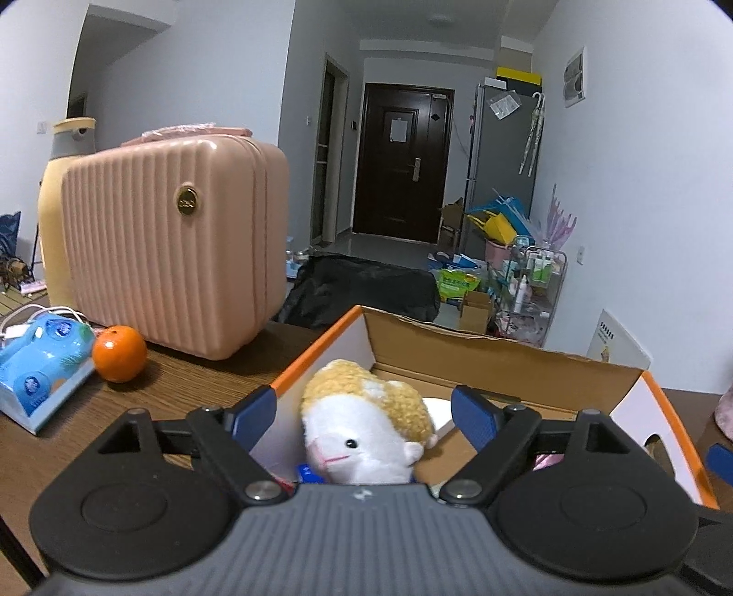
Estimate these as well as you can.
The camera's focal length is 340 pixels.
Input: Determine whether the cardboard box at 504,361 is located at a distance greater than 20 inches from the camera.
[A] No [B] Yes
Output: A
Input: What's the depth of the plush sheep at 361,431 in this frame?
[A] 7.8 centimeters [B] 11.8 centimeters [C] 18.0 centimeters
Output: C
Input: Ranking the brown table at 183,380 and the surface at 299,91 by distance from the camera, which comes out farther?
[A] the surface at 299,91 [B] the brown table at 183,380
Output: A
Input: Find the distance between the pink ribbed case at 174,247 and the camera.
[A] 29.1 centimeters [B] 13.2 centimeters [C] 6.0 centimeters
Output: A
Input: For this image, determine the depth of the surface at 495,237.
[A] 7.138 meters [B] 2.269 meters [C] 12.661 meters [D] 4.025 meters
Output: B
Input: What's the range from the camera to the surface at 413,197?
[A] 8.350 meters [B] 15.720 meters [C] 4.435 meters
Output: C
